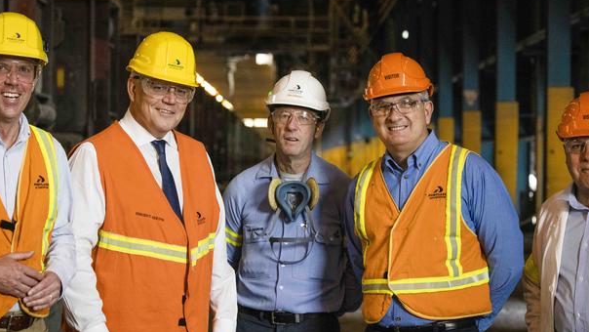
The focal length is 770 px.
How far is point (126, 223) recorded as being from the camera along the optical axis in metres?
2.93

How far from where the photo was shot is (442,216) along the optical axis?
10.7 ft

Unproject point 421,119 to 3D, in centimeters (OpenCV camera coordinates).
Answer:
(56, -21, 343)

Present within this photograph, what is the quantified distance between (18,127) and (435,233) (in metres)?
1.74

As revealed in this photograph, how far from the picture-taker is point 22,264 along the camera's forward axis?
2.84m

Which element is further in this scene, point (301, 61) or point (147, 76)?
point (301, 61)

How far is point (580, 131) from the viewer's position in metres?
3.29

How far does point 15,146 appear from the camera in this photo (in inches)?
118

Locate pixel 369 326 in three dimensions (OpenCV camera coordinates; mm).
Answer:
(330, 709, 3421)

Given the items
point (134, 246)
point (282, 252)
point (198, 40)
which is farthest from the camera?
point (198, 40)

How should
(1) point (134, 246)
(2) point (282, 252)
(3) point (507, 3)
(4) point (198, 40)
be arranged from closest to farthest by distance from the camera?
(1) point (134, 246)
(2) point (282, 252)
(3) point (507, 3)
(4) point (198, 40)

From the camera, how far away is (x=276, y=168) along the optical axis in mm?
3973

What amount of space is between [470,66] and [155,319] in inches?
538

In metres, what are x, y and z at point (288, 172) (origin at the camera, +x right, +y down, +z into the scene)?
(-0.03, 0.03, 3.93)

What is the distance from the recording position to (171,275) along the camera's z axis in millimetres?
2983

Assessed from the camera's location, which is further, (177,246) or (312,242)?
(312,242)

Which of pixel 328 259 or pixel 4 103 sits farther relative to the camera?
pixel 328 259

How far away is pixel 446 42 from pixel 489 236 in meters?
14.8

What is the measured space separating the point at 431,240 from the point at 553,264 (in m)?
0.51

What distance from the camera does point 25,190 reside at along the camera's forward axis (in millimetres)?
2942

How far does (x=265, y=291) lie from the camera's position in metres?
3.71

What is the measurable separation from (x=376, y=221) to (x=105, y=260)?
45.8 inches

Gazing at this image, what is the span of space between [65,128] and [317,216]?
21.6 ft
